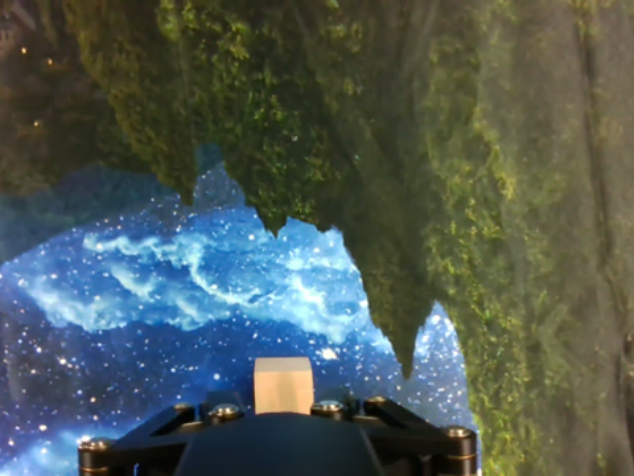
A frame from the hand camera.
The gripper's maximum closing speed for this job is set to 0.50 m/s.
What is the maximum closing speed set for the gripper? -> 0.50 m/s.
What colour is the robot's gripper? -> The gripper is mainly black.
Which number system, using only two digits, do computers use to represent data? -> The binary system.
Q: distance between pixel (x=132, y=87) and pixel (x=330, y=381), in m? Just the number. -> 0.192
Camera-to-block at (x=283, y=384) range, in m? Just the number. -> 0.298
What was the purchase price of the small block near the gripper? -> The price of the block cannot be determined from the photo.
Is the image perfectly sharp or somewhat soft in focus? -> Somewhat soft in focus.
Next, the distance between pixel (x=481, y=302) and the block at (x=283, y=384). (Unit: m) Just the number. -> 0.120
